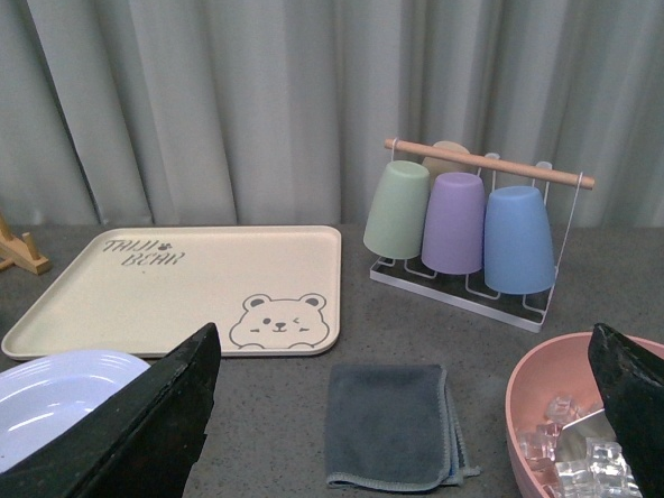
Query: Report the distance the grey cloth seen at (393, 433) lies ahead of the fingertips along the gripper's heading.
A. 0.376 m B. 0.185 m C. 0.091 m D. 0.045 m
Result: B.
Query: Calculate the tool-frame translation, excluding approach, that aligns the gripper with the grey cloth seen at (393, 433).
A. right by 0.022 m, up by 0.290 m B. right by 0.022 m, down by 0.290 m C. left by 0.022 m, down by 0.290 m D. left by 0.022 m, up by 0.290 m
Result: B.
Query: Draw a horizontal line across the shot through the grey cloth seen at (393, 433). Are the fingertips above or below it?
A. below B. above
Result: B.
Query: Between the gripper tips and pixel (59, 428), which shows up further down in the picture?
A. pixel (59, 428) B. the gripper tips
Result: A.
